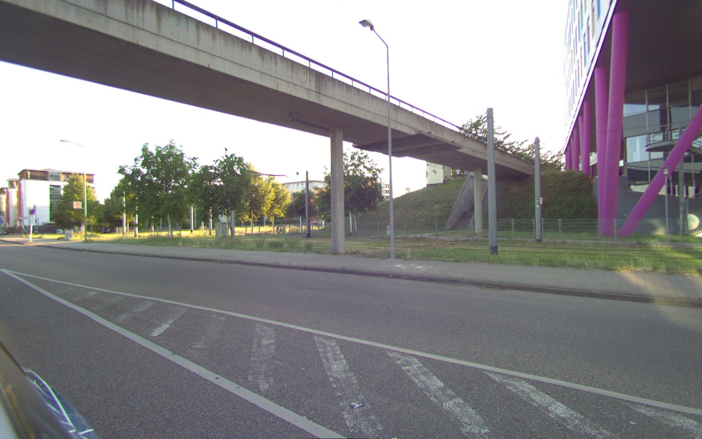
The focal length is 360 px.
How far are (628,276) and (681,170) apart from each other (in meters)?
26.8

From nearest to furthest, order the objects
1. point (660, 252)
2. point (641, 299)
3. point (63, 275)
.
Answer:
point (641, 299)
point (63, 275)
point (660, 252)

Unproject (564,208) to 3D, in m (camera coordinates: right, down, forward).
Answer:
(18.85, -0.82, 31.45)

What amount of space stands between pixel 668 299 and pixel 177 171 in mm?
28130

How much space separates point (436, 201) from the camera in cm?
4245

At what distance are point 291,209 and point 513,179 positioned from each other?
2475 centimetres

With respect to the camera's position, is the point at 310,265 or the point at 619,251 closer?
the point at 310,265

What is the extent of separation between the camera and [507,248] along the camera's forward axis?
20.2 metres

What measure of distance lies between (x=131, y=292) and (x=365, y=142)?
15303 millimetres

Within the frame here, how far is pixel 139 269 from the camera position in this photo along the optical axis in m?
13.0

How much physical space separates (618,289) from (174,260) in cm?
1654

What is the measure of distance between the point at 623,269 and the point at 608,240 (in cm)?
1411

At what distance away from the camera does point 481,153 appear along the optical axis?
90.2ft

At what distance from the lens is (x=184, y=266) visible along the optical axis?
1400 cm

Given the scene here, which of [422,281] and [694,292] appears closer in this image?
[694,292]

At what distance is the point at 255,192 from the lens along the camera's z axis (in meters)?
53.5

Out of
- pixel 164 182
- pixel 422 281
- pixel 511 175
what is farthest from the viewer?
pixel 511 175

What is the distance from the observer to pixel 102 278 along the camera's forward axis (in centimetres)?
1047

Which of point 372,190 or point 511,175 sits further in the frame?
point 511,175

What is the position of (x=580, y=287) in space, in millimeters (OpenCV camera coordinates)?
(5180, 1490, 8049)

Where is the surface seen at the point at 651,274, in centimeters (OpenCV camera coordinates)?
(780, 140, 929)

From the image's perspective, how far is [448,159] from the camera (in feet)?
88.9

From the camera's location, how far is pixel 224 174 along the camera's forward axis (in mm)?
23684
